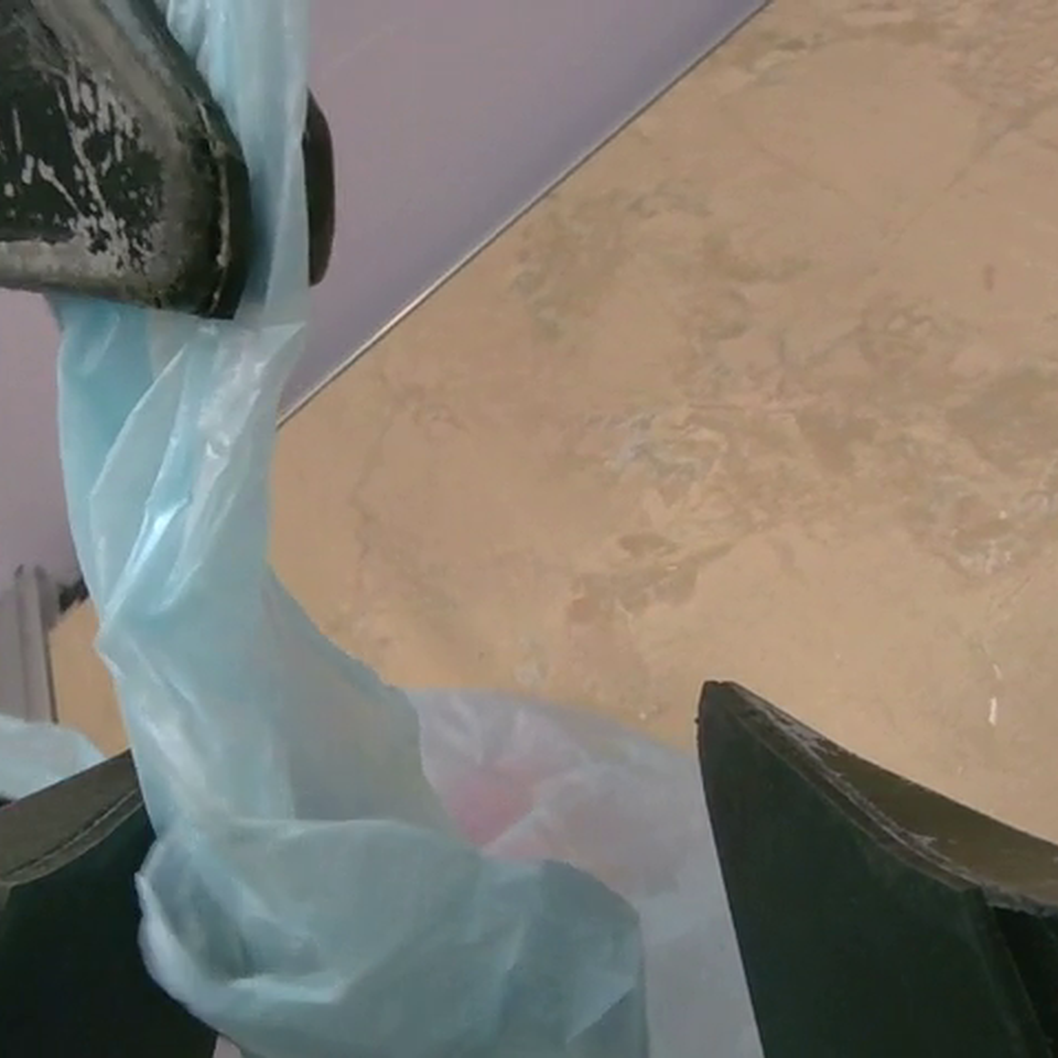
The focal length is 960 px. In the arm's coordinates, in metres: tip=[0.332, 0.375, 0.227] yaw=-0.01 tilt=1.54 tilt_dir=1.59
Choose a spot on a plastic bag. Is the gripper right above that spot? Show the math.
Plastic bag: at (267, 924)
Going straight down, the gripper lands at: (483, 711)
Offset right in the picture: about 0.005 m (as if seen from straight overhead; perspective puts the point's pixel left of the landing spot)
Offset up in the picture: about -0.048 m
Picture right, in the arm's axes = (cos(yaw), sin(yaw)) = (cos(-0.01), sin(-0.01)) = (1.000, -0.010)
Picture up, in the arm's axes = (-sin(yaw), cos(yaw)) = (0.010, 1.000)
Move = offset right * picture right + offset up * picture up = 0.005 * (1.000, -0.010) + (-0.048) * (0.010, 1.000) = (0.005, -0.048) m
New position = tip + move = (0.332, 0.375) + (0.005, -0.048) = (0.337, 0.327) m
Distance to move = sqrt(0.005^2 + (-0.048)^2) = 0.048 m
Lined up (within 0.02 m)? 0.048 >= 0.02, so no
